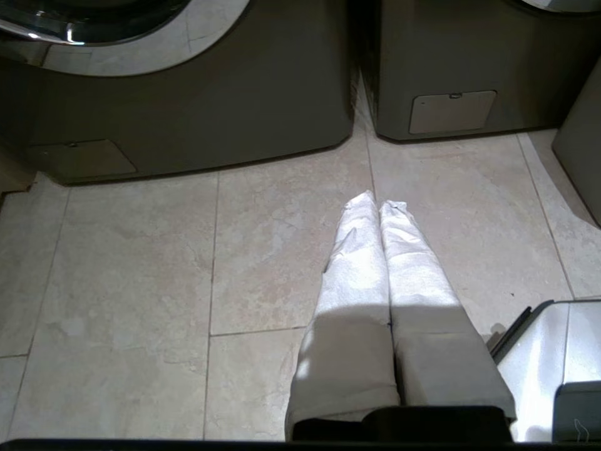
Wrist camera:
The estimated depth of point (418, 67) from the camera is 703 millimetres.
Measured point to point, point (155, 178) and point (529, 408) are 842 millimetres apart.
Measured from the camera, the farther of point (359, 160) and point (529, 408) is point (359, 160).
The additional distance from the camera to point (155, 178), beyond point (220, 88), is 236 millimetres.
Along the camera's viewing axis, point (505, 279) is 721 millimetres out.
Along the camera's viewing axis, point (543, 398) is 408 millimetres out.
